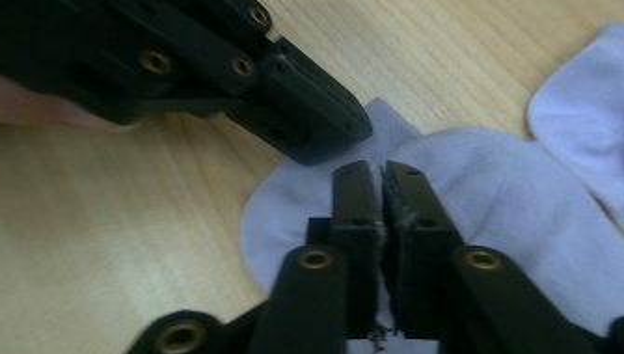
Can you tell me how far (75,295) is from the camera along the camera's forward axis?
5.18 inches

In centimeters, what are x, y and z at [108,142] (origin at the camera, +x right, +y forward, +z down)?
(-7.3, 15.1, -1.3)

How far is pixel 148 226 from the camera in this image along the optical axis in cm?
13.8

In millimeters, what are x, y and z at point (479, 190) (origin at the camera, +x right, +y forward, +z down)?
(52, 123, 4)

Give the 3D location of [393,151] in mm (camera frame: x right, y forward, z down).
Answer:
(25, 123, -8)

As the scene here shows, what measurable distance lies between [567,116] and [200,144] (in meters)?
0.131

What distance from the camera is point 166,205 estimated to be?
141 mm

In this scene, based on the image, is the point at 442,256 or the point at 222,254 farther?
the point at 222,254

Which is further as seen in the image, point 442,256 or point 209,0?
point 209,0

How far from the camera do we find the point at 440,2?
0.166m

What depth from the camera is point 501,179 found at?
12.2cm

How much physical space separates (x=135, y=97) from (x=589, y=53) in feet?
0.470

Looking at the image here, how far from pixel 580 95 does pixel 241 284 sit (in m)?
0.133

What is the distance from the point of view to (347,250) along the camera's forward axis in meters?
0.076

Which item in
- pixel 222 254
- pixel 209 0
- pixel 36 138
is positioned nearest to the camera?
pixel 209 0

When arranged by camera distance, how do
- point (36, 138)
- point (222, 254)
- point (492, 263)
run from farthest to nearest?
point (36, 138)
point (222, 254)
point (492, 263)

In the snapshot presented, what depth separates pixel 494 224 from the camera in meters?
0.121

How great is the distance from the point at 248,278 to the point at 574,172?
113 millimetres

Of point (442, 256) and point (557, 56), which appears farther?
point (557, 56)

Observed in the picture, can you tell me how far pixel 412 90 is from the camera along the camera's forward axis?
15.1 centimetres

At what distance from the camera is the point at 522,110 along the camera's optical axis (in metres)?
0.145

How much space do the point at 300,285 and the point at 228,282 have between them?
71 millimetres

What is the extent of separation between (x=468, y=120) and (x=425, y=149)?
42 mm
